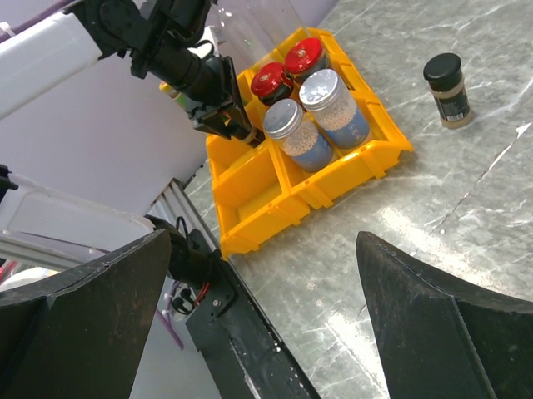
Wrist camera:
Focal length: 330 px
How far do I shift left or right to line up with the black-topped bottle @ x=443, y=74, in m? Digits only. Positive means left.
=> -0.203
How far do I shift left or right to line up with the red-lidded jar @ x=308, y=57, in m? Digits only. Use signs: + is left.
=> -0.056
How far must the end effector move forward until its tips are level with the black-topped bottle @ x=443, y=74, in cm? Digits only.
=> 27.5
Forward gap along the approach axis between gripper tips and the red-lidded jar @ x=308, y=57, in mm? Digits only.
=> 393
